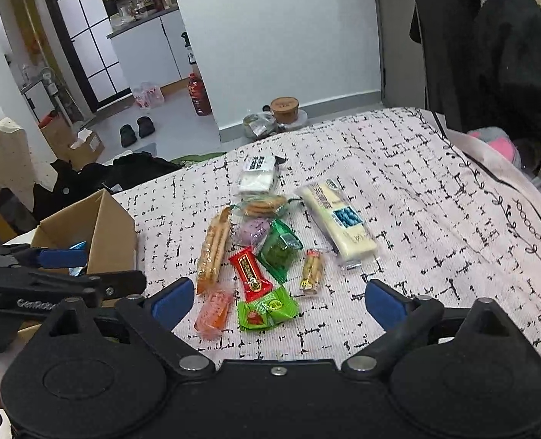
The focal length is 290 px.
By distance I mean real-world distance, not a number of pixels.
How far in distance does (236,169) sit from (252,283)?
22.2 centimetres

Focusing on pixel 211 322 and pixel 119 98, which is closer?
pixel 211 322

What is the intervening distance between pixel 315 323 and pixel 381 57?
1.484 meters

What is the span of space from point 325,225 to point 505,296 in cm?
21.6

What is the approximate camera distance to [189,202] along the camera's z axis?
449 mm

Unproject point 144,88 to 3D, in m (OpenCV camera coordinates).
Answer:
(-1.076, -1.105, 2.081)

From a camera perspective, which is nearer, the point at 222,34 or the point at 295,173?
the point at 295,173

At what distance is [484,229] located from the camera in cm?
25.8

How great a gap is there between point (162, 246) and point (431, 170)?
0.402 m

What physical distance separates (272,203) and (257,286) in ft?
0.339

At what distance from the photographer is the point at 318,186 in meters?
0.349

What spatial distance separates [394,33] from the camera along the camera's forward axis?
3.416 feet

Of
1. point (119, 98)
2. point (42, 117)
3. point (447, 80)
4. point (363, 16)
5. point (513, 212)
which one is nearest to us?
point (513, 212)

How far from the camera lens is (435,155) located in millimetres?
357

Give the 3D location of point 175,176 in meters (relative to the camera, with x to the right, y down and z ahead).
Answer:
(-0.173, -0.077, 0.496)

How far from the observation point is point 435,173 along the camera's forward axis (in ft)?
1.128

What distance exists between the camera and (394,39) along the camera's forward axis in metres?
1.069

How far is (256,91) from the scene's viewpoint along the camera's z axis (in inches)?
53.26

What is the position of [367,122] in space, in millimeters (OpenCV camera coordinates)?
(168, -168, 457)

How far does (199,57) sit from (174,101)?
104.3cm

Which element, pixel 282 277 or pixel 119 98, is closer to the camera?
pixel 282 277

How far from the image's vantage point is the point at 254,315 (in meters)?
0.269

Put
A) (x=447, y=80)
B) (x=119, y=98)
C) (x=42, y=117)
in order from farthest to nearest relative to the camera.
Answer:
(x=119, y=98)
(x=42, y=117)
(x=447, y=80)
